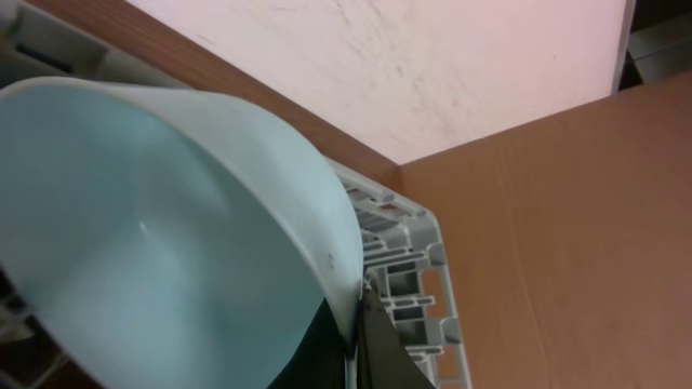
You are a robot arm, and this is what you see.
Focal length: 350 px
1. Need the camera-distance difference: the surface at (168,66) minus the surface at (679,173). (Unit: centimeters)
-14.1
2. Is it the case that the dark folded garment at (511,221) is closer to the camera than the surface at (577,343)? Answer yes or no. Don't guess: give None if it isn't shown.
None
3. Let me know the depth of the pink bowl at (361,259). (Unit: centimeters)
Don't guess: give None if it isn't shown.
None
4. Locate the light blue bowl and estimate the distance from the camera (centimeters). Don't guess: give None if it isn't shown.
(162,238), 13.4 centimetres
